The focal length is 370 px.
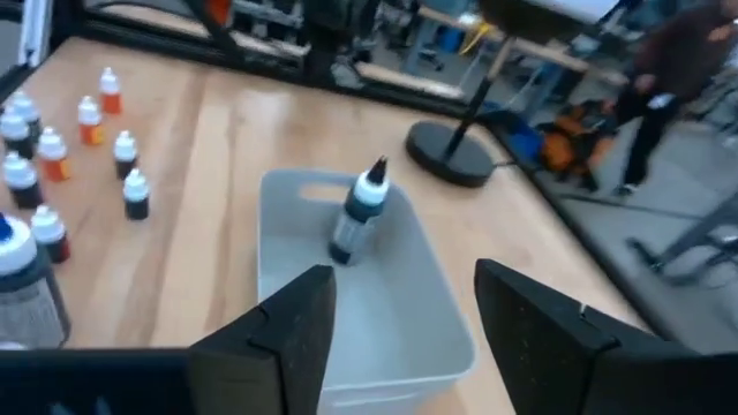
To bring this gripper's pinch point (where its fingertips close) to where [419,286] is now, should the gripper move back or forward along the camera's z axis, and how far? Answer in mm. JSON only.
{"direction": "forward", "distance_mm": 196}

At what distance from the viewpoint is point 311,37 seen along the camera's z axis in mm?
612

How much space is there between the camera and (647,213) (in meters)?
2.832

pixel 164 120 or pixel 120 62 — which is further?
pixel 120 62

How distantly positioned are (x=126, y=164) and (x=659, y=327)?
2.034ft

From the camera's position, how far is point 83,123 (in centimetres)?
36.7

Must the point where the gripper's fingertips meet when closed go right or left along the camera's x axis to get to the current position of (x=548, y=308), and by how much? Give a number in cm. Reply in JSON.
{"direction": "right", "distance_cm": 2.5}

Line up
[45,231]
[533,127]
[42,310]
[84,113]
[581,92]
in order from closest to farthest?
[42,310], [45,231], [84,113], [533,127], [581,92]

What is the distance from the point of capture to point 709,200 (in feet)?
11.342

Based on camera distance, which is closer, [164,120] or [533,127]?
[164,120]

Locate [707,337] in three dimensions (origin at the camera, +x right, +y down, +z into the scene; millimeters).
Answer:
(1746, 665, 1921)

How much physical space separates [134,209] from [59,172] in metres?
0.079

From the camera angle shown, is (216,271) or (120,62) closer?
(216,271)

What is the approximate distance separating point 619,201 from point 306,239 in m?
3.146

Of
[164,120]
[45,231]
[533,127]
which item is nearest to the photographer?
[45,231]

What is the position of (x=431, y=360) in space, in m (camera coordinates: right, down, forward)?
(0.045, 0.112, 0.276)

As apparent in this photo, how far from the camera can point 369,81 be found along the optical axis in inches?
27.55

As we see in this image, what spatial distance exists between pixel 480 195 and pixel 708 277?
2.751 metres

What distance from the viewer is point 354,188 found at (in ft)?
1.062

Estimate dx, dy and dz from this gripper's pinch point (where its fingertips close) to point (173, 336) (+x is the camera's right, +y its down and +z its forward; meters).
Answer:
(-0.153, 0.073, 0.159)

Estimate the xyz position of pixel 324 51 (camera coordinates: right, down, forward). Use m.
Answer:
(-0.078, -0.266, 0.627)

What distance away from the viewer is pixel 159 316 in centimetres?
27.5

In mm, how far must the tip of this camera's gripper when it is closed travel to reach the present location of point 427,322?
193

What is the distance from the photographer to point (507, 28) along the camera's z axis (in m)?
0.465

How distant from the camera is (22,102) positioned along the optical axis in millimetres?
334

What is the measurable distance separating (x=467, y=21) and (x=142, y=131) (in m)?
2.165

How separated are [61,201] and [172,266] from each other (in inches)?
4.59
